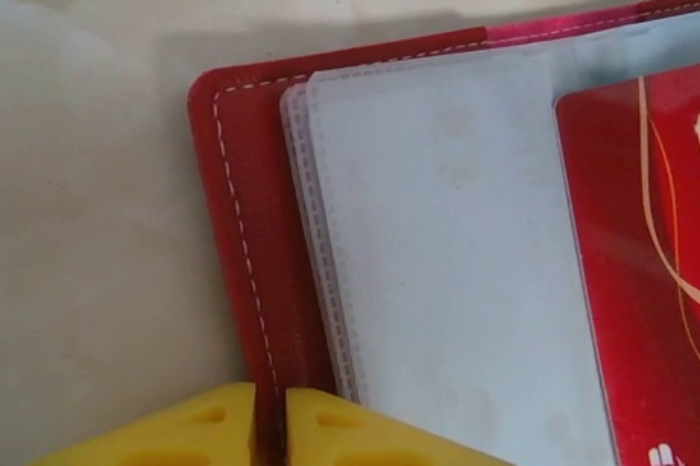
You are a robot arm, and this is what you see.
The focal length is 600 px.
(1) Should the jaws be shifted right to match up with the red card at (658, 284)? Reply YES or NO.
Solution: YES
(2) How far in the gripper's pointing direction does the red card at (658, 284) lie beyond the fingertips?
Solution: About 24mm along the axis.
